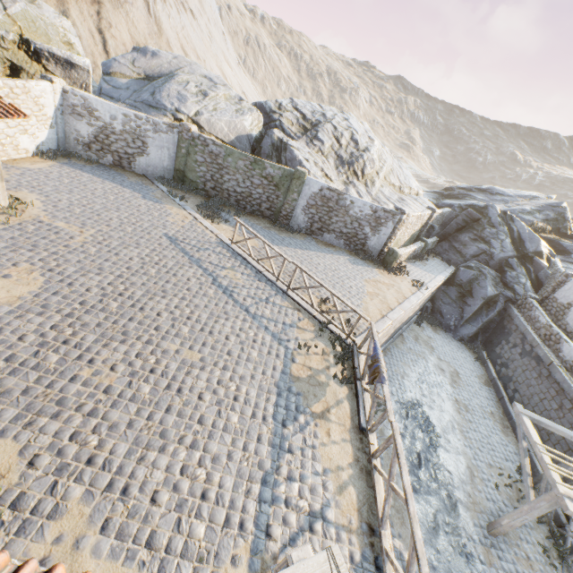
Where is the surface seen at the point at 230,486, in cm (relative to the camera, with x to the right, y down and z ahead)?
(-102, 363, 520)

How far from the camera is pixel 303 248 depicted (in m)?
15.0

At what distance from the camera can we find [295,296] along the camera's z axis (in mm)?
10930

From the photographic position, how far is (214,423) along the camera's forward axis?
603 centimetres

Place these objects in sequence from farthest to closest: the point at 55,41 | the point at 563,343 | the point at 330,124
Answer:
the point at 330,124
the point at 55,41
the point at 563,343

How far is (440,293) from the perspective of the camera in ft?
67.3

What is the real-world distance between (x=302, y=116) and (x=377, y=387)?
22329 millimetres

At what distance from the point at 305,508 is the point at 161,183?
51.3 feet

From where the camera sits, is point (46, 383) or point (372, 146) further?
point (372, 146)

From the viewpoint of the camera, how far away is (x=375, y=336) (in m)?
8.52

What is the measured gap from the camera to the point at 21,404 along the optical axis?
5.16m

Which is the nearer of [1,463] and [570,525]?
[1,463]

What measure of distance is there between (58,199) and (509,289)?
25.4 meters

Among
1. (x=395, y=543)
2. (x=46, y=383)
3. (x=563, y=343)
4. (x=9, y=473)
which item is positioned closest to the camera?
(x=9, y=473)

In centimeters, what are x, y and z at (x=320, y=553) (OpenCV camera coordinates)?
(30, 230, 246)

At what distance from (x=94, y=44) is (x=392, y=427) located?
38.7m

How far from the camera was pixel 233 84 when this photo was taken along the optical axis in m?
47.1

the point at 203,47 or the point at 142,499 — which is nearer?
the point at 142,499

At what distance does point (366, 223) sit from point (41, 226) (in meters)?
14.3

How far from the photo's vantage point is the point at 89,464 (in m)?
4.79

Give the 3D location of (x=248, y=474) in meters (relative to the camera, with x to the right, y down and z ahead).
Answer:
(-0.72, 3.59, 5.46)

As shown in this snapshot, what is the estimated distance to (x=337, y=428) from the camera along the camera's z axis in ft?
22.7

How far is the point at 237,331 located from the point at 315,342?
8.36 feet
